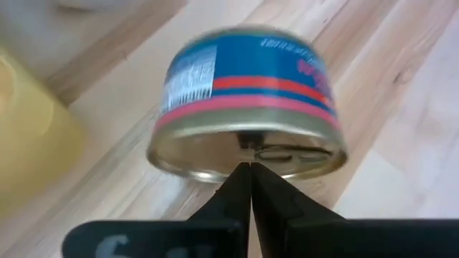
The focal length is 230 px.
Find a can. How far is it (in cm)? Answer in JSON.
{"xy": [249, 113], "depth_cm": 7.0}
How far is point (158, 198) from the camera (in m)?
0.140
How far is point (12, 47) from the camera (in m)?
0.165
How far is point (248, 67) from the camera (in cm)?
7.6
